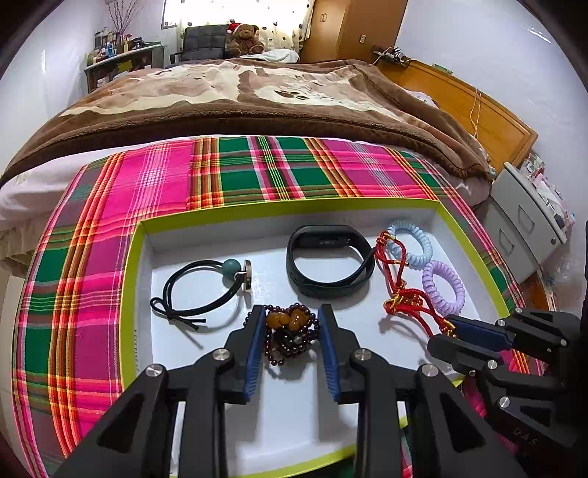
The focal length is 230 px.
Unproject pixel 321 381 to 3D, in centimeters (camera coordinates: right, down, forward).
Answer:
(1.8, 7.4, 11.5)

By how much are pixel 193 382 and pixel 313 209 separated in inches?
5.41

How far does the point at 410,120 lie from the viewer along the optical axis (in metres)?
0.750

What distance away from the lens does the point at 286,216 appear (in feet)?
0.528

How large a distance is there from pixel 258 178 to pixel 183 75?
99.7 cm

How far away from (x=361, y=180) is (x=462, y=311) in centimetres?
18.3

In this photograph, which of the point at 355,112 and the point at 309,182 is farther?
the point at 355,112

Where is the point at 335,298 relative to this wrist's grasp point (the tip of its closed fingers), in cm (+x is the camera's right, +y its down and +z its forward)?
(3.1, -0.4, 1.8)

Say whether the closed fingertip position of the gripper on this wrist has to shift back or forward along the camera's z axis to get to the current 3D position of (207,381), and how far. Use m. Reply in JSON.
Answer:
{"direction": "back", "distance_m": 0.068}

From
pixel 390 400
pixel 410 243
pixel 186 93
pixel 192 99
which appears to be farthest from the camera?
pixel 186 93

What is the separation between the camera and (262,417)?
3.84 inches

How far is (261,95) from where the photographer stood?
0.618m

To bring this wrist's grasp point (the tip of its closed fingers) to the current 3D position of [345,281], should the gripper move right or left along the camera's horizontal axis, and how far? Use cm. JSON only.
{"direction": "right", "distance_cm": 3.5}

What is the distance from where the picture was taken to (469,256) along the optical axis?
0.173 m

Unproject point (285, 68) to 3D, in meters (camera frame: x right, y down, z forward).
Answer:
(-0.033, -1.207, 1.115)

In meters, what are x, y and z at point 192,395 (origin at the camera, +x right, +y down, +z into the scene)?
(-0.030, 0.044, 0.055)

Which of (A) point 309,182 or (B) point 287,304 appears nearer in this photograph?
(B) point 287,304

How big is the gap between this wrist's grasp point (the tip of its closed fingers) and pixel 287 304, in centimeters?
1.1

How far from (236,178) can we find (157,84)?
2.795 feet

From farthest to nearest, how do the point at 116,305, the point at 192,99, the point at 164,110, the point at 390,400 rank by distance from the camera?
the point at 192,99 → the point at 164,110 → the point at 116,305 → the point at 390,400

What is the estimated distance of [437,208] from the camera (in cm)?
20.5

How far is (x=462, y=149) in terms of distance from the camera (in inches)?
22.28

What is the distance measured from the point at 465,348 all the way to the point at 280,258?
0.140 metres

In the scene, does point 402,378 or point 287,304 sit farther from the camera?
point 287,304

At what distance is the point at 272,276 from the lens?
0.496 ft

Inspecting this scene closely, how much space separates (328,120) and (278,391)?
461 mm

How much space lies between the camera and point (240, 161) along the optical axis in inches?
9.08
